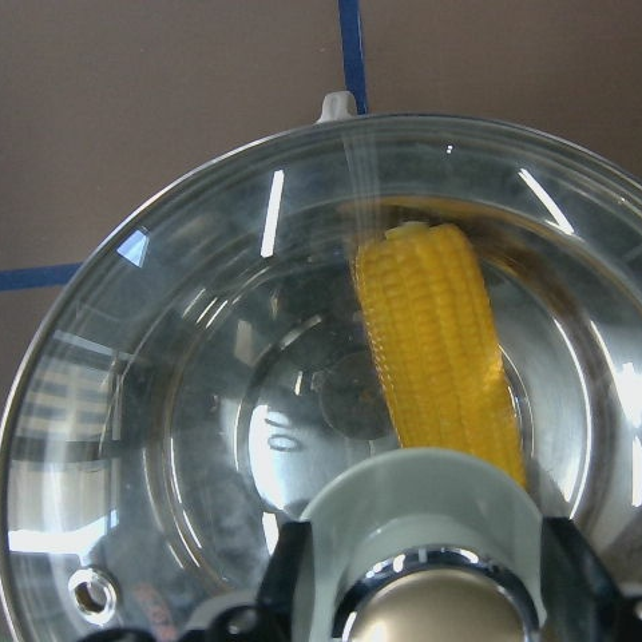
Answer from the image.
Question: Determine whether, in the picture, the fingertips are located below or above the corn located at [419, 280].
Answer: Below

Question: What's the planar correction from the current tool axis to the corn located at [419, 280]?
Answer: Right 0.2 centimeters; up 6.8 centimeters

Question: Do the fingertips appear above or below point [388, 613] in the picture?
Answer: Above

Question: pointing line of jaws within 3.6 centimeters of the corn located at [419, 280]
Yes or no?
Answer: No

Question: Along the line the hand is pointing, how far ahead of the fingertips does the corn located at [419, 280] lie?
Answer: 6.6 centimeters

